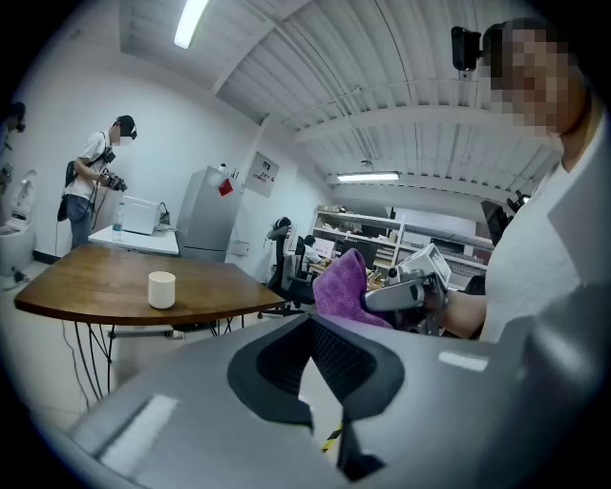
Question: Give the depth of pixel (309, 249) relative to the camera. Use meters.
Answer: ~2.611 meters

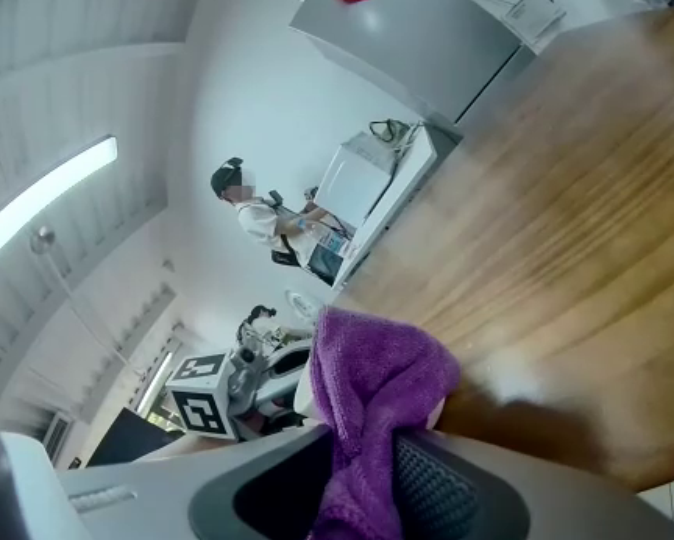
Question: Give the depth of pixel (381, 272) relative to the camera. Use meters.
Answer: ~0.526 meters

